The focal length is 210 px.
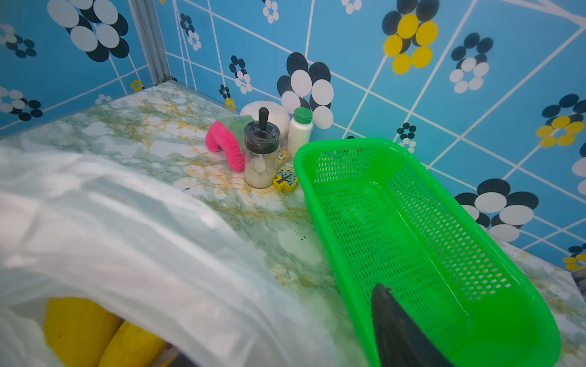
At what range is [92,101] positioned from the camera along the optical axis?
51.2 cm

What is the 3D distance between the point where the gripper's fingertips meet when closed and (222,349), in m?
0.173

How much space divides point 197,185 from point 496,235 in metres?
0.690

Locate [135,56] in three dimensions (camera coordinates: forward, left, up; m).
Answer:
(0.559, 0.462, 0.315)

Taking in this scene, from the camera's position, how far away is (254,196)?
40.8cm

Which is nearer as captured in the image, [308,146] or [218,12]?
[308,146]

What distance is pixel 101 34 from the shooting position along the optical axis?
1.596 feet

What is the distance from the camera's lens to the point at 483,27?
0.323m

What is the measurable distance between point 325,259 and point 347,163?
0.195 m

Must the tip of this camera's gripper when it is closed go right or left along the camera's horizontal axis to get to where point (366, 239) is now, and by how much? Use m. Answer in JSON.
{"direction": "right", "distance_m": 0.122}

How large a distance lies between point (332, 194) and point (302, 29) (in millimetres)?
332

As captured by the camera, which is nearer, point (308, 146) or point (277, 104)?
point (308, 146)

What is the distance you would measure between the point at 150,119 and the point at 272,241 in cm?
41.0

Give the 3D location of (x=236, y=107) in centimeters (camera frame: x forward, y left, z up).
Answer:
(60.1, 19.7, 19.8)

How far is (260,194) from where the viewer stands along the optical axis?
16.28 inches

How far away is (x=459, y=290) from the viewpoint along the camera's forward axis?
34.7cm

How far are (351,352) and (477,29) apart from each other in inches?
19.48

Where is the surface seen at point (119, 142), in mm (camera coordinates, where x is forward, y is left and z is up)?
(417, 378, 70)

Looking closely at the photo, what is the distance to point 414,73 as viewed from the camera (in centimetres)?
39.3

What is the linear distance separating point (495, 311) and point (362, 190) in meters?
0.282

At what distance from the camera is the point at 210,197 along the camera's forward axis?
38.2 centimetres

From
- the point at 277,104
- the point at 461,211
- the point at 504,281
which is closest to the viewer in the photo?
the point at 504,281

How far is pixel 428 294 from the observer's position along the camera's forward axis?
351 mm

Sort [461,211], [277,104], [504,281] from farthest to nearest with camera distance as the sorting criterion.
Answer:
[277,104], [461,211], [504,281]

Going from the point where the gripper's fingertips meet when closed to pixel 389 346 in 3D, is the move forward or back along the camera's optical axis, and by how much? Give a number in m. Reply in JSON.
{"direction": "back", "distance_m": 0.034}

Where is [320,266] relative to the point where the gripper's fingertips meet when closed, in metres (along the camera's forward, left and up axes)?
(0.252, -0.029, -0.086)

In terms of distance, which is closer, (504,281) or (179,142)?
(504,281)
